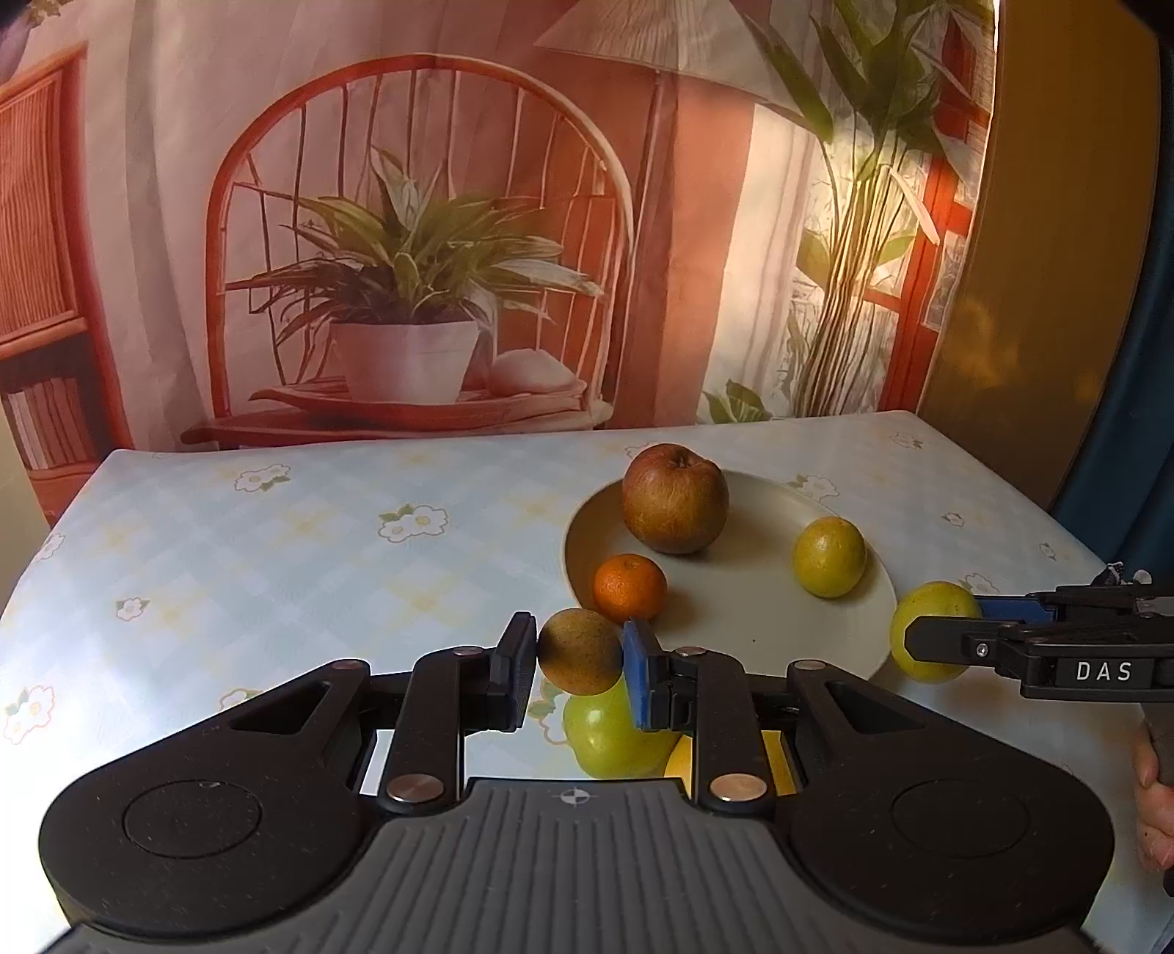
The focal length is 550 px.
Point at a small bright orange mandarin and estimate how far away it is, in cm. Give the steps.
Position in the image: (629, 588)
Edge pixels: (593, 592), (666, 582)
Span in pixels = sqrt((666 - 593)**2 + (592 - 582)**2) = 74 px
Actual span ~ 3.7 cm
Depth = focal length * actual span / span in pixels = 550 * 3.7 / 74 = 27.5 cm
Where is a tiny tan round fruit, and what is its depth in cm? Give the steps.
Position in the image: (580, 654)
Edge pixels: (579, 608), (579, 695)
Span in pixels = 695 - 608 = 87 px
Actual span ~ 2.4 cm
Depth = focal length * actual span / span in pixels = 550 * 2.4 / 87 = 15.2 cm
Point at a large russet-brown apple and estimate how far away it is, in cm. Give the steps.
Position in the image: (674, 494)
Edge pixels: (625, 474), (723, 528)
Span in pixels = sqrt((723 - 625)**2 + (528 - 474)**2) = 112 px
Actual span ~ 6.5 cm
Depth = focal length * actual span / span in pixels = 550 * 6.5 / 112 = 31.9 cm
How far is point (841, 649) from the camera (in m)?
0.266
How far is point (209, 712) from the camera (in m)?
0.204
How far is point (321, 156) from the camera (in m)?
0.362
